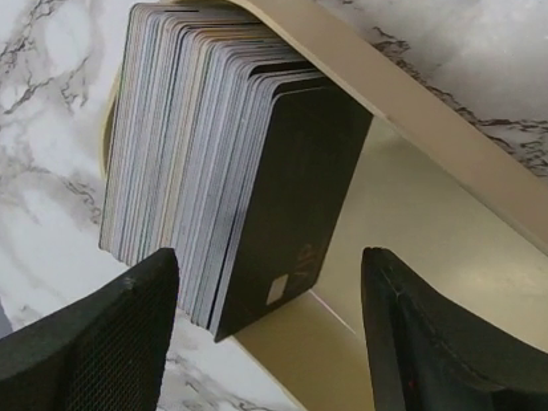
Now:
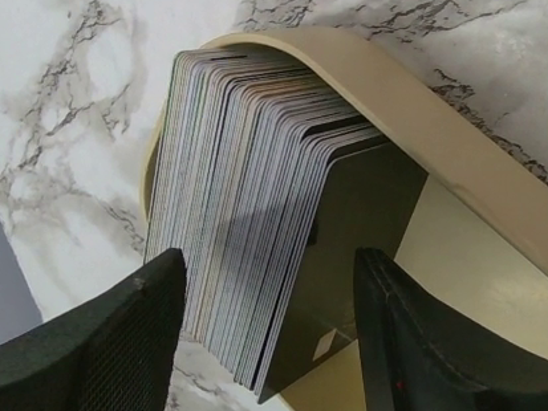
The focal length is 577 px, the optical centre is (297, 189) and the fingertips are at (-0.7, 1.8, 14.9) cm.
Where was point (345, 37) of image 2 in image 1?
out of view
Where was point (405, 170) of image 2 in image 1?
[348, 111]
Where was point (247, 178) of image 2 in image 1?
[200, 117]
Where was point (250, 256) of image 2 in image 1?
[202, 201]
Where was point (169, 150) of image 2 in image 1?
[126, 100]
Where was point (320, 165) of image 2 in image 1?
[266, 99]
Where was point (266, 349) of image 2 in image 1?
[218, 291]
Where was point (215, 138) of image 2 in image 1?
[169, 83]
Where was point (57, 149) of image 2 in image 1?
[16, 127]
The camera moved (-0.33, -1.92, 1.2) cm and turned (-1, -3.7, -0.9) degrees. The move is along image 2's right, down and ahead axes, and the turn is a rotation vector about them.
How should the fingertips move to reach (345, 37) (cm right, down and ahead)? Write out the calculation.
Same point in image 1: out of view, so can't triangulate
Estimated depth: about 16.2 cm
Right of the camera = (x - centre x) * depth / focal length = (345 - 297) * 16.2 / 577 = 1.3 cm
Down from the camera = (y - centre y) * depth / focal length = (37 - 189) * 16.2 / 577 = -4.3 cm
Offset = (right, down, depth) - fingertips = (1.3, -4.3, 16.2) - (-0.7, 1.8, 14.9) = (2.0, -6.1, 1.3) cm
Between the fingers? no
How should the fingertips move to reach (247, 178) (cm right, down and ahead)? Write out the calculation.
Same point in image 1: (200, 117)
Lens distortion: small
Without the rotation = (200, 117) rotated by (1, 3.7, 0.9) degrees = (239, 106)
Shift in y = 106 - 178 = -72 px
Pixels from centre = 106 - 189 = -83 px
Depth = (focal length * move down - pixels from centre * move ahead) / shift = (577 * (-1.92) - (-83) * 1.2) / (-72) = (-1107.84 - (-99.6)) / (-72) = -1008.24 / (-72) = 14.0 cm
Right of the camera = (x - centre x) * depth / focal length = (247 - 297) * 14.0 / 577 = -1.2 cm
Down from the camera = (y - centre y) * depth / focal length = (178 - 189) * 14.0 / 577 = -0.3 cm
Offset = (right, down, depth) - fingertips = (-1.2, -0.3, 14.0) - (-0.7, 1.8, 14.9) = (-0.5, -2.1, -0.9) cm
Between the fingers? no
